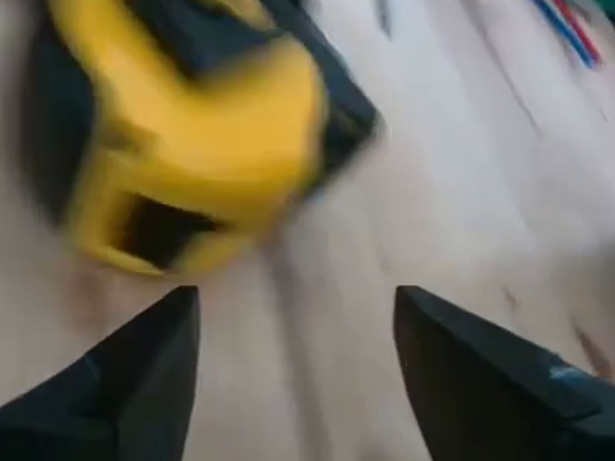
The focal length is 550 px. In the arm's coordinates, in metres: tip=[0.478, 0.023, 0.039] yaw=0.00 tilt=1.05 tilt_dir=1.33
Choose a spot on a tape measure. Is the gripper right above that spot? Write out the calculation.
Tape measure: at (185, 120)
Where the gripper would land: (227, 374)
Offset right in the picture ≈ -0.029 m
Offset up in the picture ≈ 0.031 m
Picture right, in the arm's axes = (cos(yaw), sin(yaw)) = (cos(0.00), sin(0.00)) = (1.000, 0.000)
Picture up, in the arm's axes = (-sin(yaw), cos(yaw)) = (0.000, 1.000)
Move = offset right × picture right + offset up × picture up = -0.029 × (1.000, 0.000) + 0.031 × (0.000, 1.000) = (-0.029, 0.031) m
Goal = tip + move = (0.478, 0.023) + (-0.029, 0.031) = (0.449, 0.054) m
Length of the move = √((-0.029)² + 0.031²) = 0.042 m
Lined up (within 0.02 m)? 0.042 ≥ 0.02, so no
